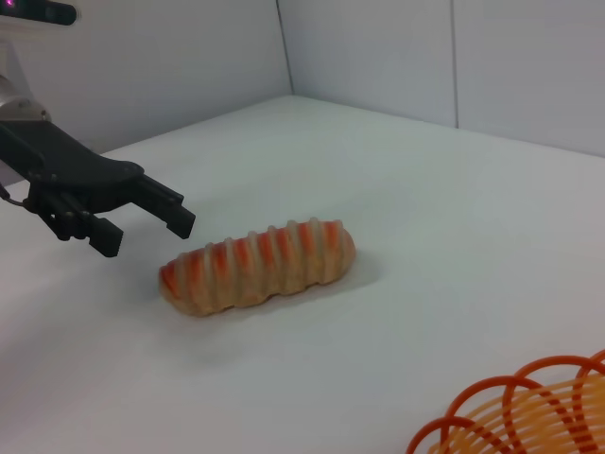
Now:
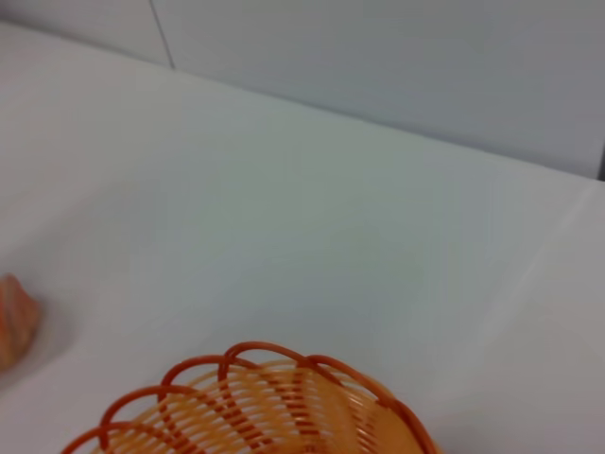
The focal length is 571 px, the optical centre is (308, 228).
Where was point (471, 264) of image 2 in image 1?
out of view
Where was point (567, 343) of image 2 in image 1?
out of view
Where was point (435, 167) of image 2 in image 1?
out of view
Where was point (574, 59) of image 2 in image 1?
out of view
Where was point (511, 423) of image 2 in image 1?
out of view
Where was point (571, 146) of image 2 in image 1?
out of view
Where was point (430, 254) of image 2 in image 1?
out of view
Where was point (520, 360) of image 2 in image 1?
out of view
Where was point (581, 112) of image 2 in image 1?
out of view
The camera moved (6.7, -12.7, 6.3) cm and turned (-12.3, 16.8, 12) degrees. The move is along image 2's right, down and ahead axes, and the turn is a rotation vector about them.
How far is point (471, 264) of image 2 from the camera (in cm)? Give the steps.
Match in image 1: out of view, so can't triangulate
Depth ≈ 37.3 cm
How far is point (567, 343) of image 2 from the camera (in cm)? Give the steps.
Match in image 1: out of view, so can't triangulate
Depth ≈ 32.2 cm
